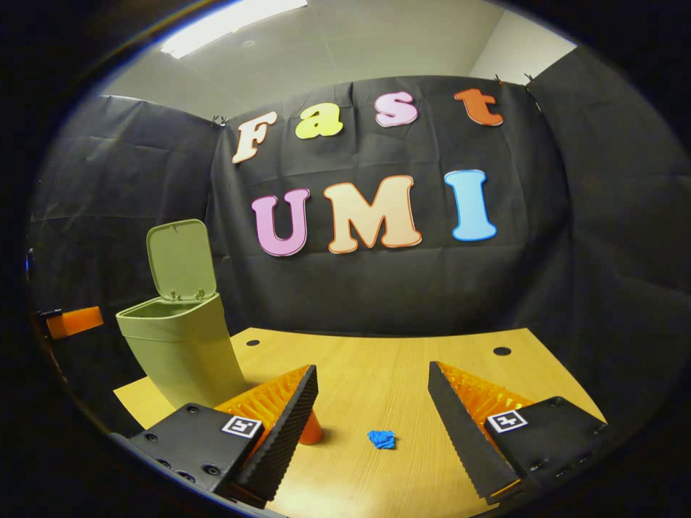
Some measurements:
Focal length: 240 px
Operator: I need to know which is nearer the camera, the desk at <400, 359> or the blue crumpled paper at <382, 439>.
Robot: The blue crumpled paper.
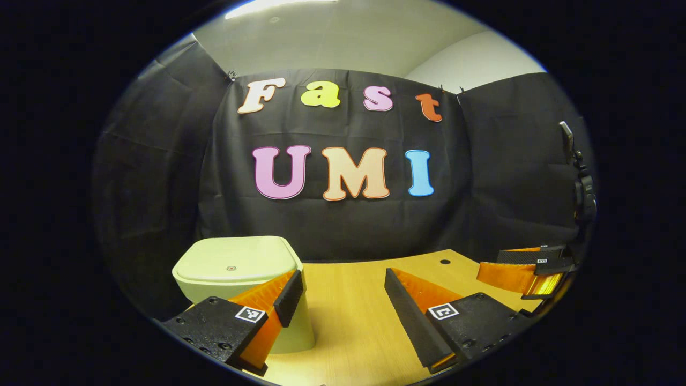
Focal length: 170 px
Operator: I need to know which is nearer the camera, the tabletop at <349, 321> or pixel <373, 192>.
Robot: The tabletop at <349, 321>.
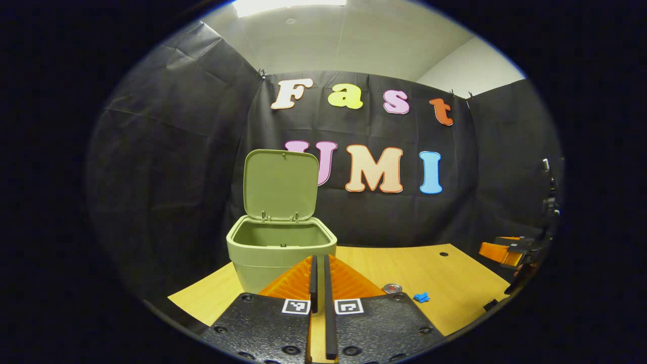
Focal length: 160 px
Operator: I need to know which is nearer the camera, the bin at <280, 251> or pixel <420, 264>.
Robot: The bin at <280, 251>.
